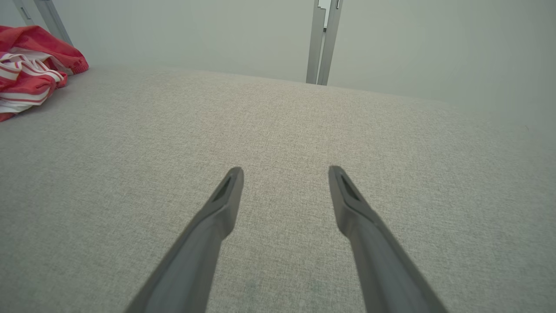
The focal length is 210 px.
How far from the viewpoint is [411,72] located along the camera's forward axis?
654 mm

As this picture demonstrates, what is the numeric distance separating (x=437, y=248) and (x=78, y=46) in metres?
1.267

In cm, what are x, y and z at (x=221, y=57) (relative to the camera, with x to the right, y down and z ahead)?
(-19.8, -34.8, 75.1)

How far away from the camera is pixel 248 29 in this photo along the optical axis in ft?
2.219

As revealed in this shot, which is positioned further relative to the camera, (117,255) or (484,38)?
(484,38)

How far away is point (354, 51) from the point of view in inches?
25.82

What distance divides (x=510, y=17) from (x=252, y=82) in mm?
688

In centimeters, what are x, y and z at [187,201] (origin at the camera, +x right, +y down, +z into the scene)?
(-8.8, 4.5, 20.8)

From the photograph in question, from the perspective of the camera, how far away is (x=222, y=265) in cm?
17.2

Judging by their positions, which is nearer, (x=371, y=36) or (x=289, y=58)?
(x=371, y=36)

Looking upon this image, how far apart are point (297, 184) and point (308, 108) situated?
0.524 feet

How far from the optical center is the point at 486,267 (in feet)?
0.569

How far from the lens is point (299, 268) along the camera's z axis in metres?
0.171

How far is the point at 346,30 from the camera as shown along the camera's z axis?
0.624 m

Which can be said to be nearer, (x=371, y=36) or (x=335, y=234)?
(x=335, y=234)

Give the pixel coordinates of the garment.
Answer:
(30, 69)

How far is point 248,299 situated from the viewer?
0.518 feet

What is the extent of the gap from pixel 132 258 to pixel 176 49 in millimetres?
794
